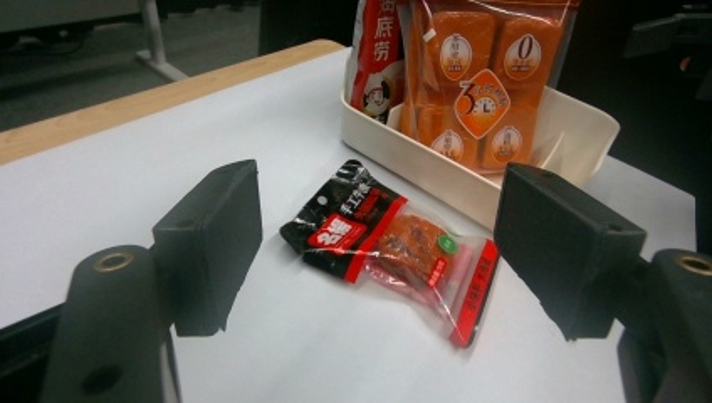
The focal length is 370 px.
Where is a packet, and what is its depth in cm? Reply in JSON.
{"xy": [356, 232], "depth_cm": 28.5}
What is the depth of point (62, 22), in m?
1.36
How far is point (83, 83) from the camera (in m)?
1.52
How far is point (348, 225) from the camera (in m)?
0.29
